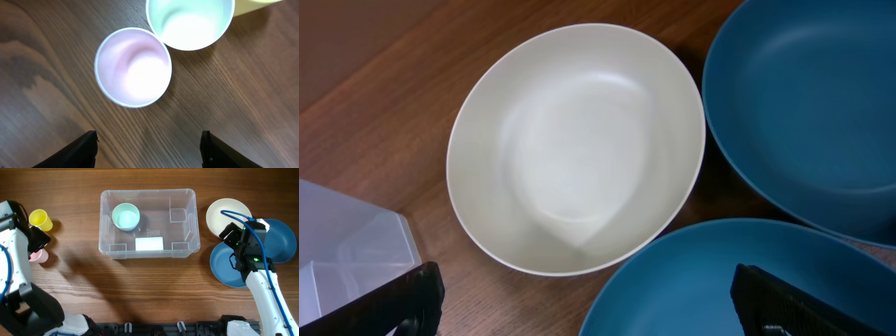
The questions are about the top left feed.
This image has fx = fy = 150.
Input: how much do we translate the arm in the plane normal to the approach direction to target the mint cup at pixel (189,23)
In inches, please. Use signs: + is right and up.
Output: 2.2, 2.2
Input: The gripper must shift which way to line up with the pink cup at pixel (133,68), left or right?
Output: left
Input: How far must the end effector move forward until its tips are level with the mint cup at pixel (189,23), in inches?
Output: 6.2
Input: If the hand keeps moving straight where it points, how far until the fingertips are level with the pink cup at pixel (133,68), in inches?
Output: 5.9
